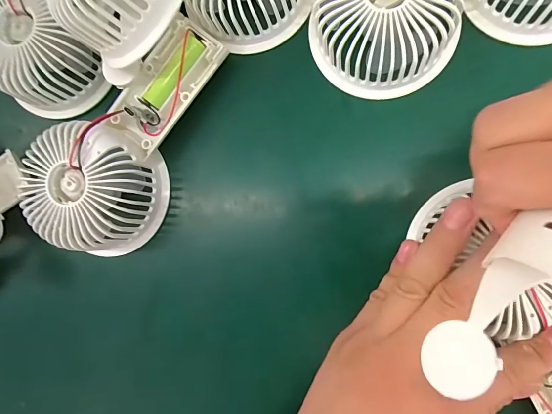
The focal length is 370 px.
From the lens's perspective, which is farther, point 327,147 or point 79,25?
point 327,147

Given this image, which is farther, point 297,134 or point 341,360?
point 297,134

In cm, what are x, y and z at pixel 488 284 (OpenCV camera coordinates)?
(7.1, 2.6, 11.9)

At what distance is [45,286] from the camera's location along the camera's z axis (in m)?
0.27

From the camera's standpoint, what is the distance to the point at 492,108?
0.439 ft

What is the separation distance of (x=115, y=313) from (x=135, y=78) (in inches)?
6.38

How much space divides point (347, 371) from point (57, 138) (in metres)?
0.21

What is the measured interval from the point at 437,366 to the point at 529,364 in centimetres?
8.1

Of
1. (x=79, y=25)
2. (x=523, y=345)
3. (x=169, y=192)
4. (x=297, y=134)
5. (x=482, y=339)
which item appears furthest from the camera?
(x=297, y=134)

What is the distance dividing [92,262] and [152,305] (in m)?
0.05

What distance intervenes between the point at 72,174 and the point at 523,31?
10.83 inches

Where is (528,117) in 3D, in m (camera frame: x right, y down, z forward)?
(0.085, -0.030, 0.121)

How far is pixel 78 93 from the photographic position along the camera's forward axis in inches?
10.05

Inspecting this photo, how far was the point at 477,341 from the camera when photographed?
114 mm

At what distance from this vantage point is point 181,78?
0.23 m

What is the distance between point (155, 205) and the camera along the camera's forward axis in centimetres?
24.7

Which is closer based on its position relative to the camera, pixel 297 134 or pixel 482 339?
pixel 482 339

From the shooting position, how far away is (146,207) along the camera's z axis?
0.24 meters

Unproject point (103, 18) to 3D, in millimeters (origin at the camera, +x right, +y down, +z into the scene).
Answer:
(-100, -109, 220)

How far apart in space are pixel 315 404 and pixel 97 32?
244mm

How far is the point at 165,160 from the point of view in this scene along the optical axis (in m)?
0.26

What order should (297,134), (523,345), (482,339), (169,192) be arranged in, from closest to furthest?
(482,339) → (523,345) → (169,192) → (297,134)

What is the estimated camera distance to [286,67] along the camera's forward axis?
0.26 m
